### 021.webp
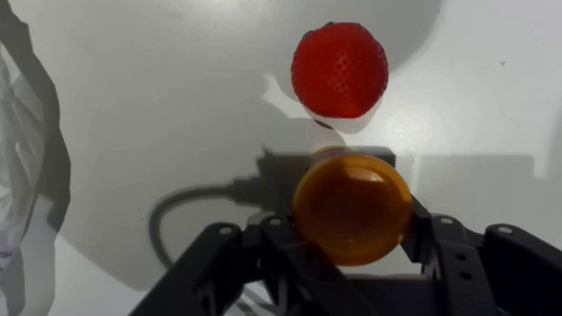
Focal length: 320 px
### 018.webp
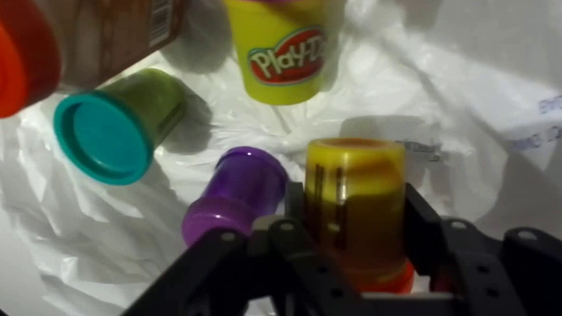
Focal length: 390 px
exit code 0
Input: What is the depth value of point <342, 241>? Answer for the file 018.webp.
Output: Its depth is about 0.139 m.
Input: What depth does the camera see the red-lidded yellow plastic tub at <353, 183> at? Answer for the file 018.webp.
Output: It's roughly 0.137 m from the lens.
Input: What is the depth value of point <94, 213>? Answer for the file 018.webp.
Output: Roughly 0.224 m.
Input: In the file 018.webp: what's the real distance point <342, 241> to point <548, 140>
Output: I'd say 0.090 m.
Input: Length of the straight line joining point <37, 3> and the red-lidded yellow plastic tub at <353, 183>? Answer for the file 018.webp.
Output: I get 0.113 m.
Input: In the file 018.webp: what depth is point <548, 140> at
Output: Depth: 0.151 m.
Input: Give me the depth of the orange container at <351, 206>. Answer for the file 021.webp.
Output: Roughly 0.145 m.
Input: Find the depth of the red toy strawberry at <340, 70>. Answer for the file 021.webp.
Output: Depth: 0.133 m.
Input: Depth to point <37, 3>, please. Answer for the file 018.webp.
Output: 0.113 m, roughly.
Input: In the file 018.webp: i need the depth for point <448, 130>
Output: The camera is 0.180 m from point <448, 130>.
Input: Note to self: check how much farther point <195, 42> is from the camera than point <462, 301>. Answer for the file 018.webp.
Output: That's about 0.114 m.
